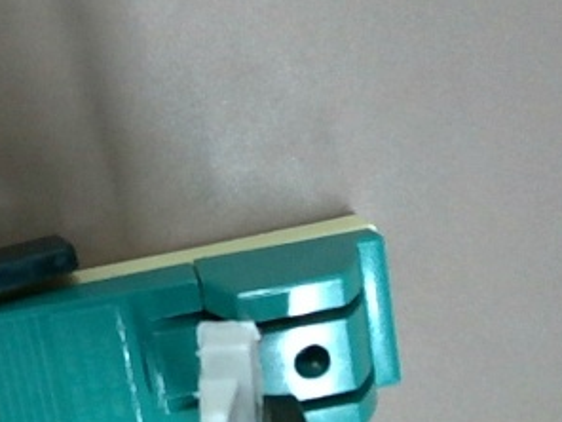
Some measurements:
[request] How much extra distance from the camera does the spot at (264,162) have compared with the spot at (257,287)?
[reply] 4.0 cm.
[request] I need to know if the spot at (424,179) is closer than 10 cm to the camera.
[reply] No.
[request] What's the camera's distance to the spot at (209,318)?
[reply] 19.0 cm.
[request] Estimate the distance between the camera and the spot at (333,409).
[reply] 18.7 cm.
